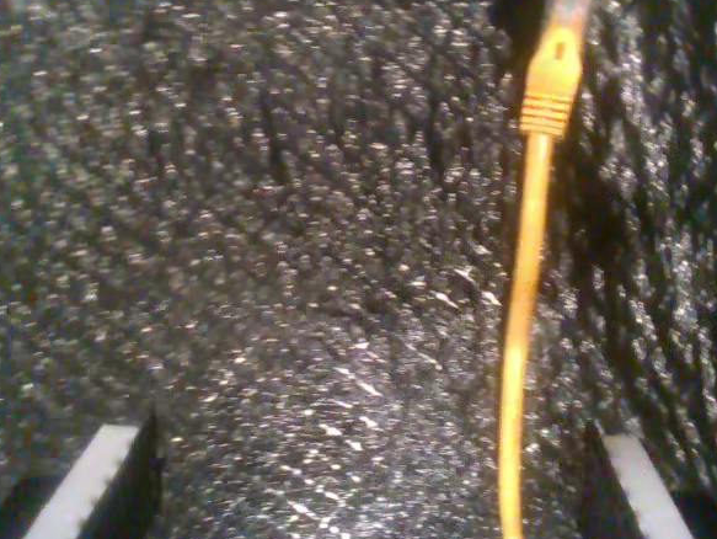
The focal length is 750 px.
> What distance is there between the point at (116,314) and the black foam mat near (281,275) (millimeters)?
49 millimeters
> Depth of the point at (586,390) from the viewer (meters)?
0.23 meters
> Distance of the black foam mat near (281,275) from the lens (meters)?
0.22 meters
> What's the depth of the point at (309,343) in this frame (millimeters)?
224 millimeters
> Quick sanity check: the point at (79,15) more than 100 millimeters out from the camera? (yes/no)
Yes
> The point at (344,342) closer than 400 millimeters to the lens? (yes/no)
Yes
